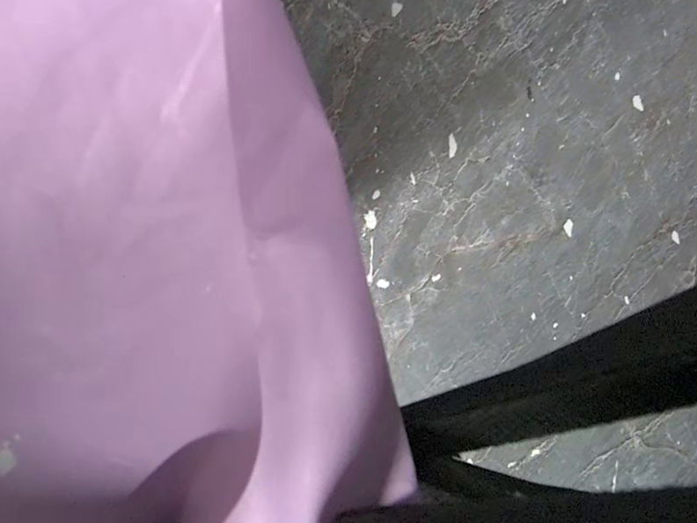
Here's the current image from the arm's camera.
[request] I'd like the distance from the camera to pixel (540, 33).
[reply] about 21.9 cm
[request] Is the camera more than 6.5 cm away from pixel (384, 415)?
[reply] yes
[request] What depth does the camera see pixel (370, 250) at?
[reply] about 19.5 cm
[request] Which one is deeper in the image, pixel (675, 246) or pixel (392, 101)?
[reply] pixel (675, 246)
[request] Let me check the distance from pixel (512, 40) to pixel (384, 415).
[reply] about 14.6 cm
